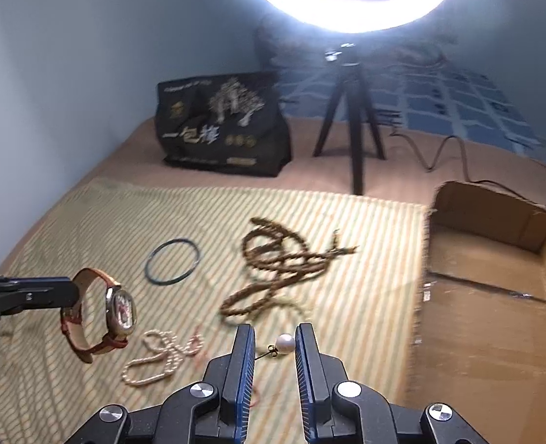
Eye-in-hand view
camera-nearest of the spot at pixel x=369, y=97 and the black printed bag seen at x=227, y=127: spot at pixel x=369, y=97
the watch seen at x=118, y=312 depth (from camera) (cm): 14.9
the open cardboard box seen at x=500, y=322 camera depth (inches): 8.3
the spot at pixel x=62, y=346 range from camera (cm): 25.9
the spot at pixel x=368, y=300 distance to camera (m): 0.263
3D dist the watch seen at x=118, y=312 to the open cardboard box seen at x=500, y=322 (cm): 31.3
